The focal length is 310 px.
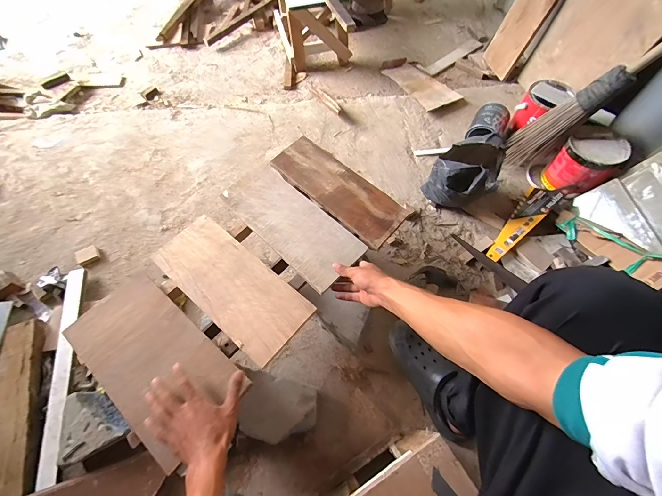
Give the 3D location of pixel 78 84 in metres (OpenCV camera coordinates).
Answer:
(-1.017, -0.659, 1.269)

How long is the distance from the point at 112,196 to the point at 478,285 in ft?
3.720

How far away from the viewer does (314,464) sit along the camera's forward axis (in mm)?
669

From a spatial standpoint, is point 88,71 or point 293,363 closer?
point 293,363

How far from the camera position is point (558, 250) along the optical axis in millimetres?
876

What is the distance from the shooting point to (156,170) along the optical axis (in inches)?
41.31

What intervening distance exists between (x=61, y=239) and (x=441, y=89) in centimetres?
138.4

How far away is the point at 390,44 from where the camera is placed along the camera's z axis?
143.5 centimetres

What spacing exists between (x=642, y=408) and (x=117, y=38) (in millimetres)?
2062

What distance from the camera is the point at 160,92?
1275 millimetres

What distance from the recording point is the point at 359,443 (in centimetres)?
69.1

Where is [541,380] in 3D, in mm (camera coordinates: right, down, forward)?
(201, 127, 301)

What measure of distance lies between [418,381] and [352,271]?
0.993 ft

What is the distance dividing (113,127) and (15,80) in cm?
53.9

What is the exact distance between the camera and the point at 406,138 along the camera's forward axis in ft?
3.620

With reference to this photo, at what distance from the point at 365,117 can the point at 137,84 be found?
0.959m

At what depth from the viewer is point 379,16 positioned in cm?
145.6

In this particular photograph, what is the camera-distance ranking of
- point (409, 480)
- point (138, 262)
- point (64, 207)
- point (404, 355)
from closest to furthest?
point (409, 480) → point (404, 355) → point (138, 262) → point (64, 207)

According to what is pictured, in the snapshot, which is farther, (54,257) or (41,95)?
(41,95)

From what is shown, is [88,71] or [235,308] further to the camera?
[88,71]

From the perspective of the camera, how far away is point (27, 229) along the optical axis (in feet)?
3.100

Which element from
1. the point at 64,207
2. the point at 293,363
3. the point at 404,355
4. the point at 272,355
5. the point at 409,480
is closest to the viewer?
the point at 409,480

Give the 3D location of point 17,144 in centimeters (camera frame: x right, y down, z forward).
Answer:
(-110.0, -36.5, 110.7)
